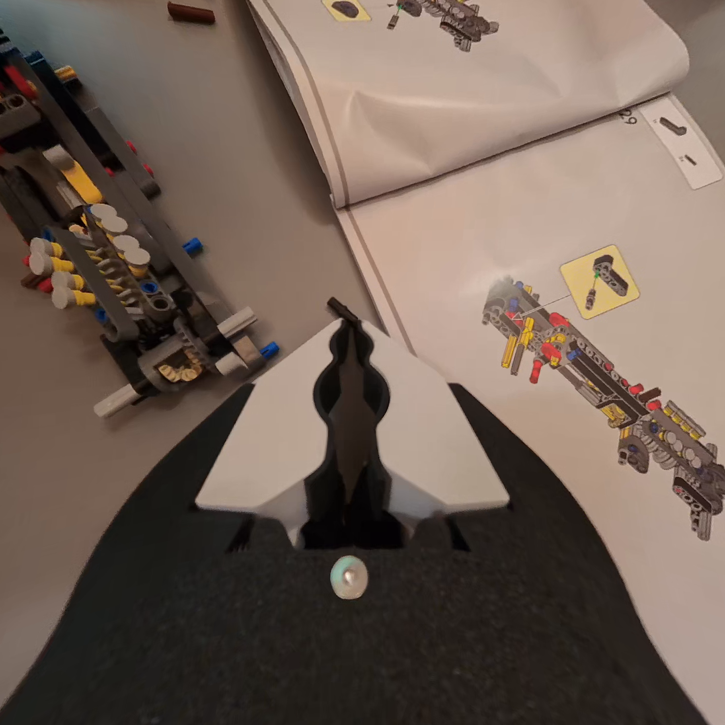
### Find the depth of the spot at pixel 213,501. Use centimeters.
6.4 centimeters

### How long would a straight line from the spot at pixel 243,280 to the spot at pixel 213,501 be, in centimeters?
11.7 centimeters

### Estimate the true distance between the spot at pixel 263,8 and the spot at pixel 603,362. Use centimeters.
23.3 centimeters

### what is distance of the spot at pixel 542,110 to the camera
Use centimeters.
15.5 centimeters

### What is the depth value of the spot at pixel 625,494, in centimeters?
14.5 centimeters

### Could you estimate how far the spot at pixel 603,362 is from the camera, in centimeters?
15.2 centimeters

